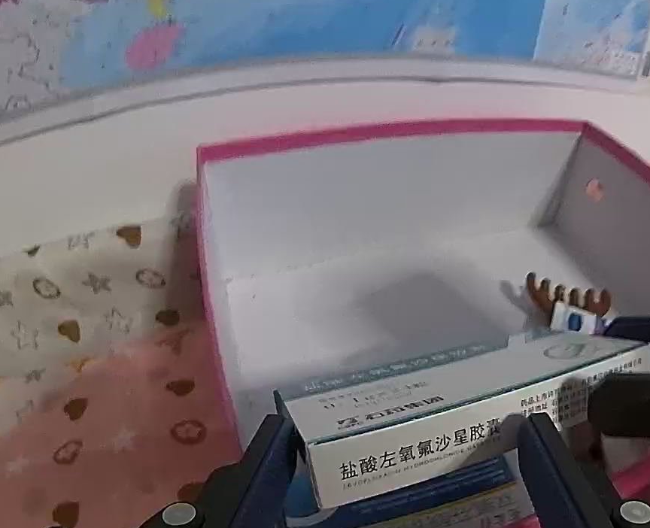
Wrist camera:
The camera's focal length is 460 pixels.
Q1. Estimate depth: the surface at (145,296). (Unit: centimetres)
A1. 31.8 centimetres

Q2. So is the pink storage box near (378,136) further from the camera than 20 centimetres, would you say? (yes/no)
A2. yes

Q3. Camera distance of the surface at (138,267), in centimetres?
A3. 30.7 centimetres

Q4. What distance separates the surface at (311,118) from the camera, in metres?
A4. 0.311 metres

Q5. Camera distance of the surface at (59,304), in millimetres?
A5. 298 millimetres

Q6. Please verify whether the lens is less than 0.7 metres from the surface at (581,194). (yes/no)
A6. yes

